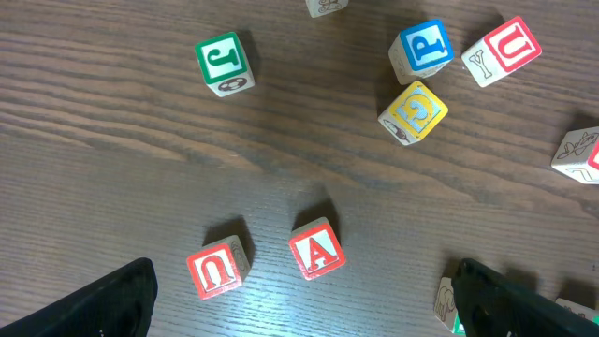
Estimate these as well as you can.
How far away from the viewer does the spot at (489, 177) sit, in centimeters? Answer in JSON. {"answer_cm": 22.8}
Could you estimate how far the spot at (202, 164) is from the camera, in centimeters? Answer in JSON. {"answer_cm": 23.2}
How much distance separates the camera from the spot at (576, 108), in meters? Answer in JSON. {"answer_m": 0.228}
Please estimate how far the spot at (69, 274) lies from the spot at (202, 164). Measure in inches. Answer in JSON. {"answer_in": 5.2}
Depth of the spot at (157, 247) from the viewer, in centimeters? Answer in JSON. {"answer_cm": 23.0}
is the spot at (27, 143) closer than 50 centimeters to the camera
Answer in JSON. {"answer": true}
